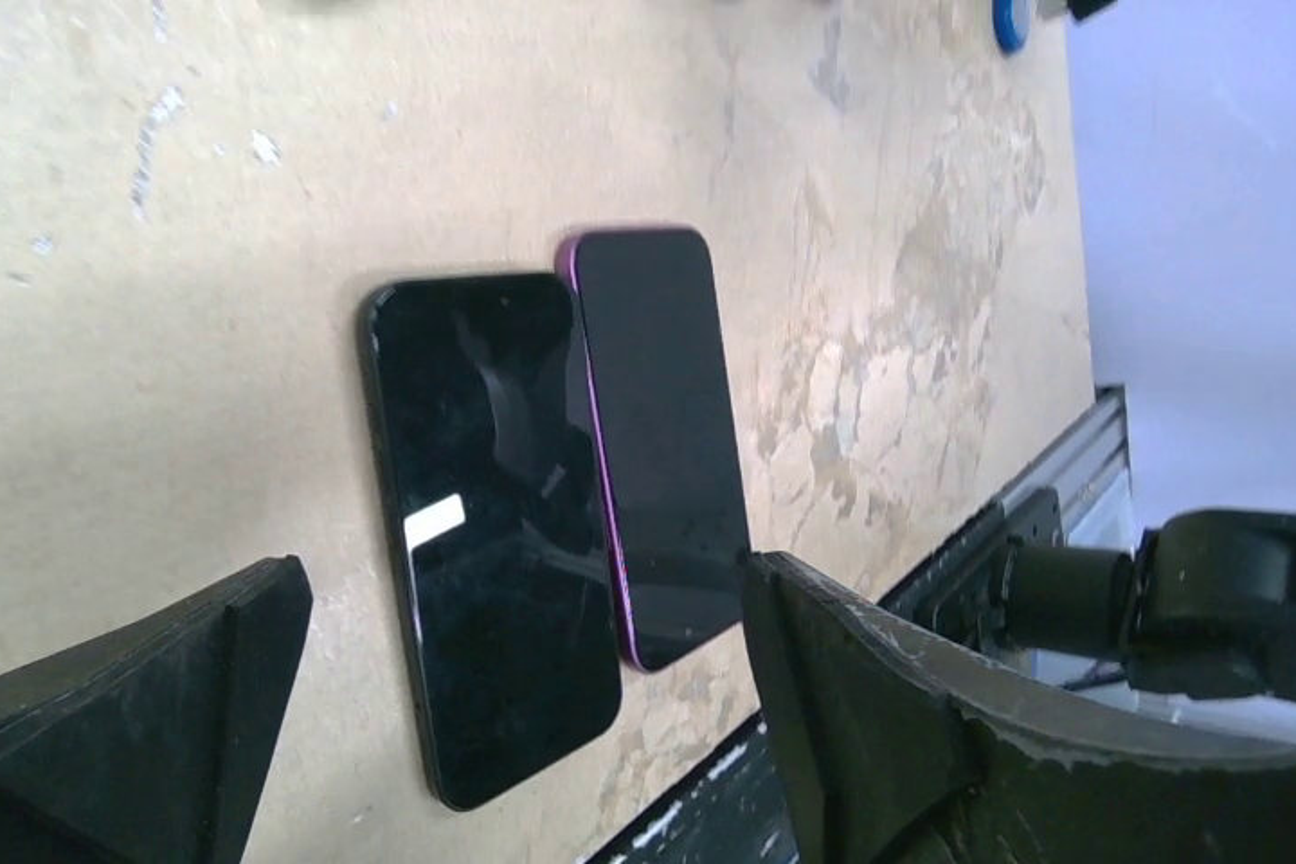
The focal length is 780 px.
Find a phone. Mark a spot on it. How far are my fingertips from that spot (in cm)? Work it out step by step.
Where the fingertips would meet: at (527, 570), depth ≈ 14.8 cm
Phone: at (468, 341), depth ≈ 21.0 cm
Forward = object depth - fingertip depth = 21.0 - 14.8 = 6.2 cm
Right of the fingertips ≈ -1.9 cm
Down from the fingertips ≈ -5.2 cm
Total distance = √(forward² + right² + down²) = √(6.2² + (-1.9)² + (-5.2)²) = 8.3 cm
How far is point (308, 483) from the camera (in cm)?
19.0
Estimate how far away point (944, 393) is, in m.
0.430
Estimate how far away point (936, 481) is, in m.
0.424
